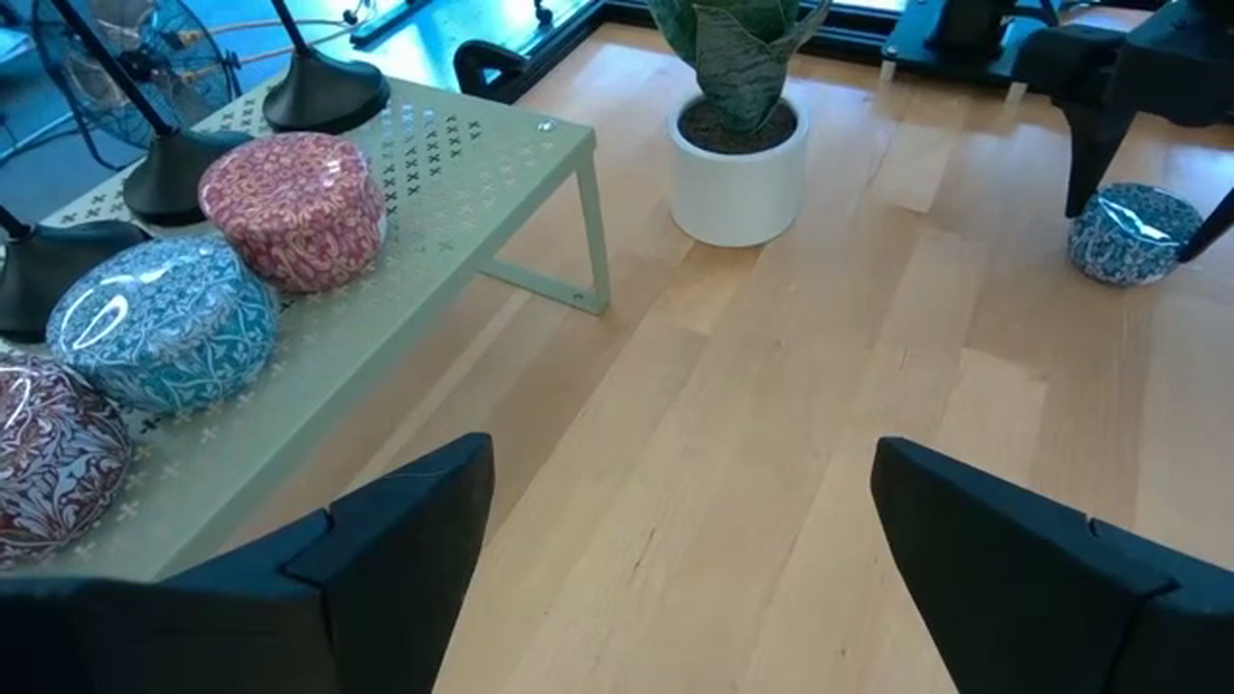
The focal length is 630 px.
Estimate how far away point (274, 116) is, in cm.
33.2
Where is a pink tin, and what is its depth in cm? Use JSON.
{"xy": [290, 193], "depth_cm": 23.1}
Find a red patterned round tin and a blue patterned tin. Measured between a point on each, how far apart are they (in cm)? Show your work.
Red patterned round tin: at (66, 450), depth ≈ 18.1 cm
Blue patterned tin: at (164, 320), depth ≈ 19.9 cm
Offset across the image ≈ 4.2 cm
Depth offset = 19.9 - 18.1 = 1.8 cm
Total distance = sqrt(offset across the image^2 + depth offset^2) = sqrt(4.2^2 + 1.8^2) = 4.6 cm
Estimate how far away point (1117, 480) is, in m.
0.320
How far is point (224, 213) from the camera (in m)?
0.229
